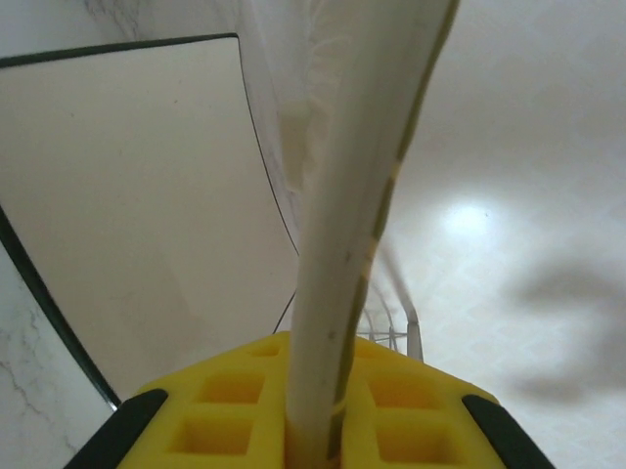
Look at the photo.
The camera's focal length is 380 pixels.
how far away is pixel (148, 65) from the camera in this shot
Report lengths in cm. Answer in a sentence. The depth at pixel (148, 65) is 21.8 cm.
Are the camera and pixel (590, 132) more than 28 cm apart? Yes.
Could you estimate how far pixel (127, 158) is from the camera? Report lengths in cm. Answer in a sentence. Pixel (127, 158) sits 19.5 cm from the camera.
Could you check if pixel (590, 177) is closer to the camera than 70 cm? Yes.
